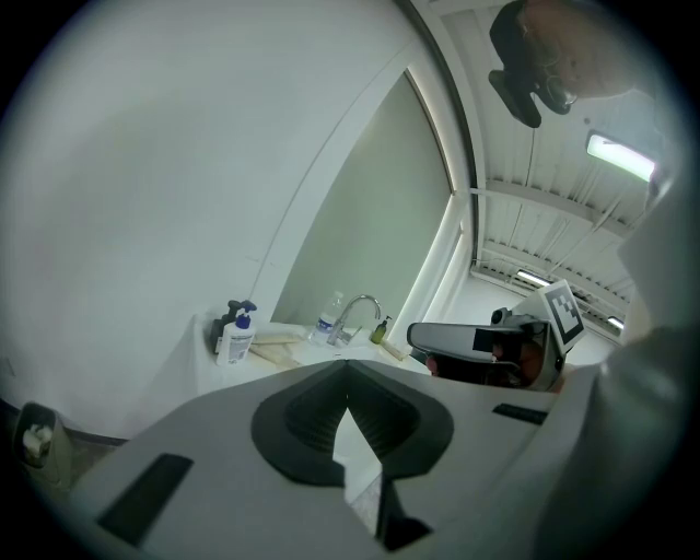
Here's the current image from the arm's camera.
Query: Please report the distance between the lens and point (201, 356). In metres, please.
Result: 0.269
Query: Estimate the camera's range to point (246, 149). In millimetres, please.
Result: 301
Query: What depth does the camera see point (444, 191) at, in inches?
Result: 60.7
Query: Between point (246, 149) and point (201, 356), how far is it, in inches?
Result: 19.3
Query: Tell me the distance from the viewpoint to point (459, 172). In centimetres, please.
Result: 136.6
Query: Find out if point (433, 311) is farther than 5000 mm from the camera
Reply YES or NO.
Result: NO.
